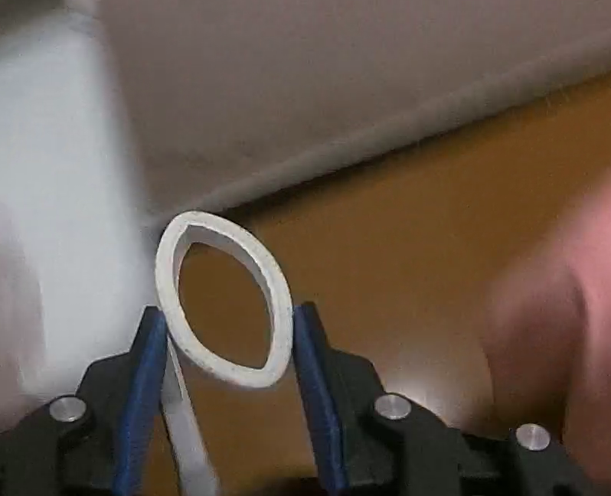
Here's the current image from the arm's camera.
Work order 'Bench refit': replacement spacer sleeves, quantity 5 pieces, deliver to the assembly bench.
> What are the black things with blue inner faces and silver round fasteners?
The jaws of a gripper
> From this vantage point, how far off is the brown wooden floor near (389, 242), in inches? Leave out the unit.
39.2
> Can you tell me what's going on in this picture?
A gripper with two black and blue jaws is around a hollow white ring above a brown surface, with a blurry pinkish shape off to the right.
> How far does the spot at pixel (47, 57) sit from the brown wooden floor near (389, 242), in inches? Leave out the unit.
30.5
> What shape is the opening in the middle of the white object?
The opening is shaped like a pointed oval, similar to a leaf or an eye.
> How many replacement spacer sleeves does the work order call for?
5 pieces
